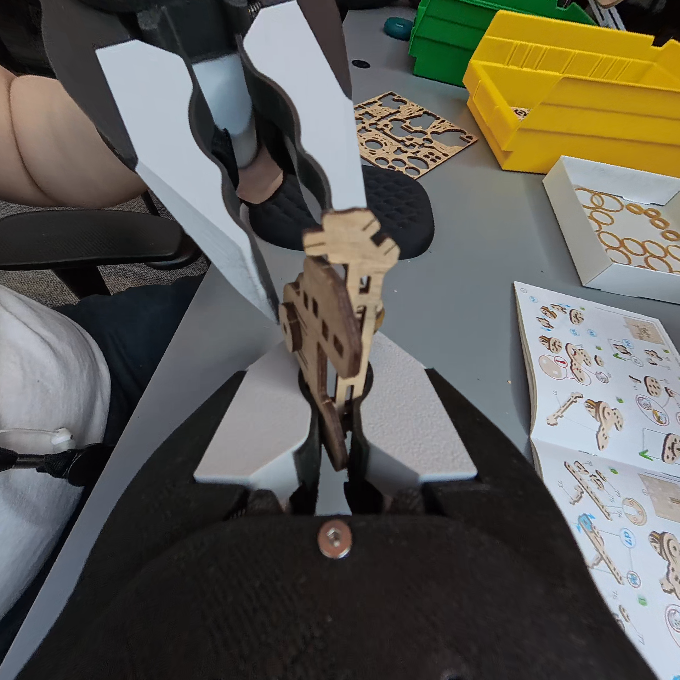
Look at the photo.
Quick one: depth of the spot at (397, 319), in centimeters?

24.2 cm.

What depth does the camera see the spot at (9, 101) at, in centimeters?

The spot at (9, 101) sits about 23.2 cm away.

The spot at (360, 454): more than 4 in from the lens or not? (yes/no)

no

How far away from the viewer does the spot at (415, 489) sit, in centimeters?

It's roughly 6.1 cm from the lens.

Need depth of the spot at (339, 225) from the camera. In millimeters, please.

52 mm.

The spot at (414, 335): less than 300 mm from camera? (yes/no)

yes

